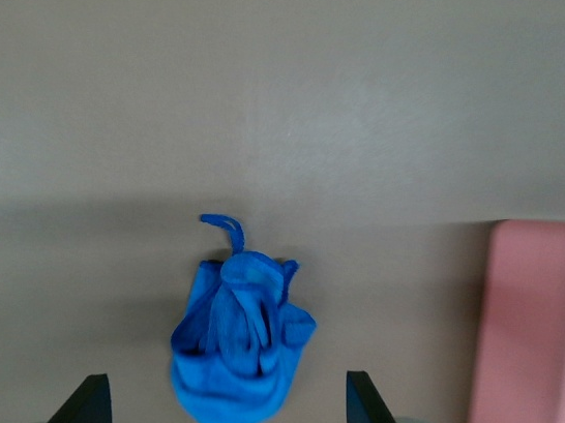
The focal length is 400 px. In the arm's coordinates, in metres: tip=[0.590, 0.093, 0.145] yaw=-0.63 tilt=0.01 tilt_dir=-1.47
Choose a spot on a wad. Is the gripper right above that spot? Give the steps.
Wad: pixel (236, 348)
Spot straight below the gripper: (235, 307)
Offset right in the image ≈ -0.001 m
Offset up in the image ≈ -0.028 m
Image right, in the arm's axes = (cos(yaw), sin(yaw)) = (cos(-0.63), sin(-0.63)) = (0.808, -0.589)
Image up, in the arm's axes = (-sin(yaw), cos(yaw)) = (0.589, 0.808)
Move = offset right · image right + offset up · image up = -0.001 · (0.808, -0.589) + (-0.028) · (0.589, 0.808) = (-0.017, -0.022) m
Target = tip + move = (0.590, 0.093) + (-0.017, -0.022) = (0.573, 0.071) m
Length of the move = √((-0.017)² + (-0.022)²) = 0.028 m
Lined up (within 0.02 m)? 0.028 ≥ 0.02, so no
